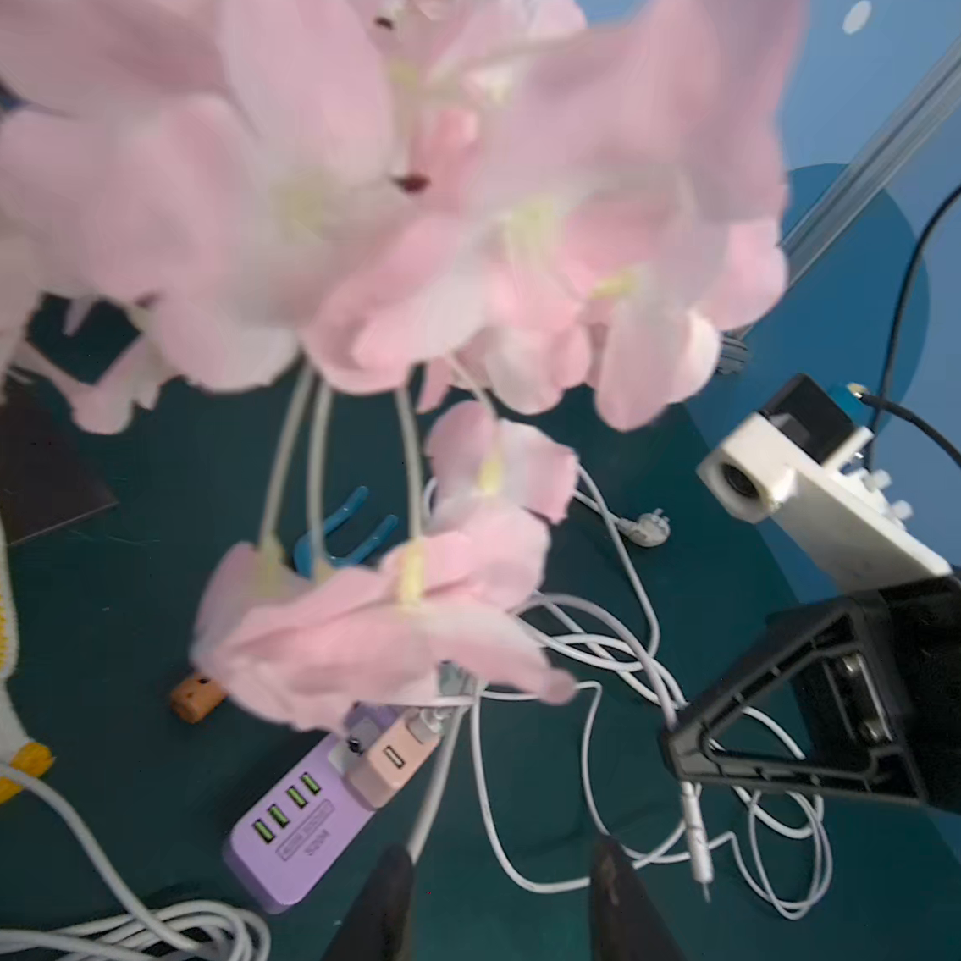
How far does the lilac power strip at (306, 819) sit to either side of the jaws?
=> Close to 4.0 in to the left.
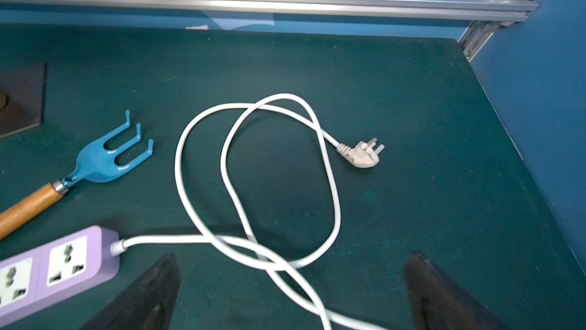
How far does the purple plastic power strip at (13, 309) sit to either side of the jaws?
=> Close to 10.3 in to the left.
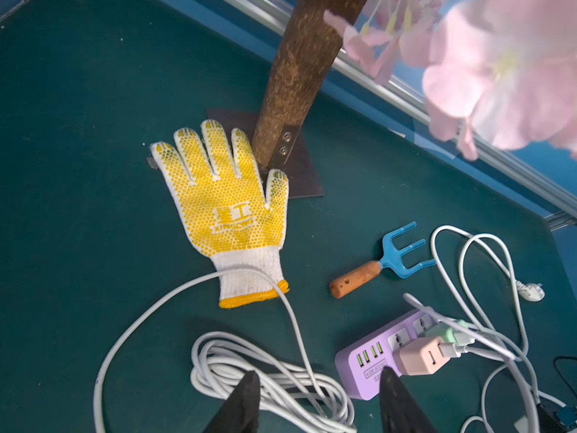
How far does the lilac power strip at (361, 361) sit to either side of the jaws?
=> Close to 1.8 in to the right.
